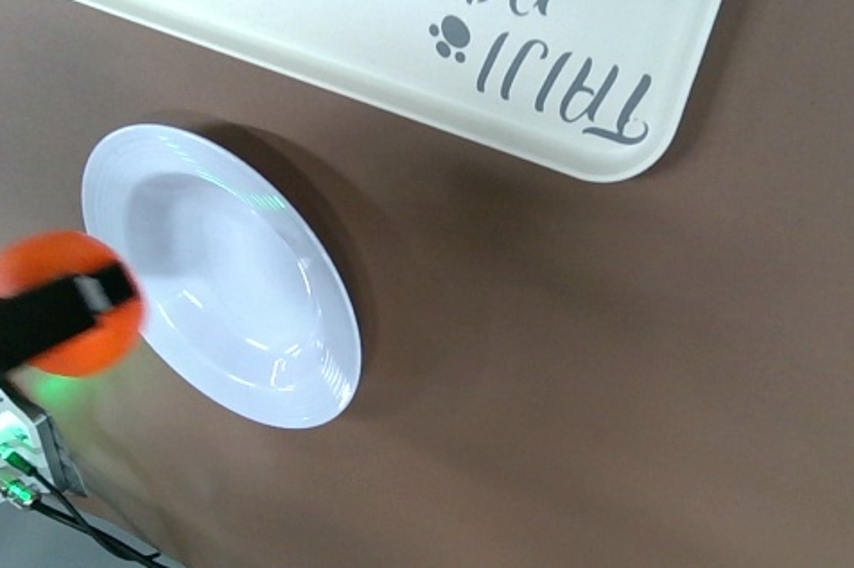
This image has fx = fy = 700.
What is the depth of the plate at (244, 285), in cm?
43.6
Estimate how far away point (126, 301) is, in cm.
34.0
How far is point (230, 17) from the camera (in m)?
0.354
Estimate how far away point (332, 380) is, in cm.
44.2
